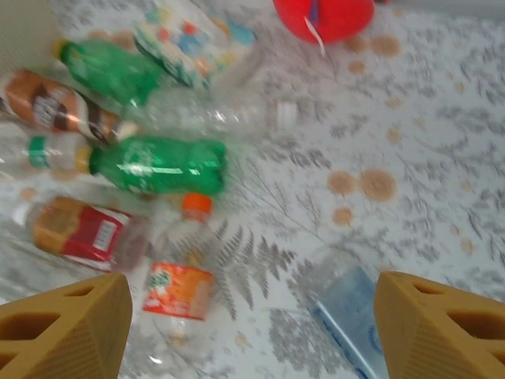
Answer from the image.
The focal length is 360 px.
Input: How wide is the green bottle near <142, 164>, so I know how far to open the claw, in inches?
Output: 2.3 inches
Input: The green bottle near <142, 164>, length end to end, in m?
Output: 0.160 meters
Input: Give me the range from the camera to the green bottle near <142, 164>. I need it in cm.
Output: 35.4 centimeters
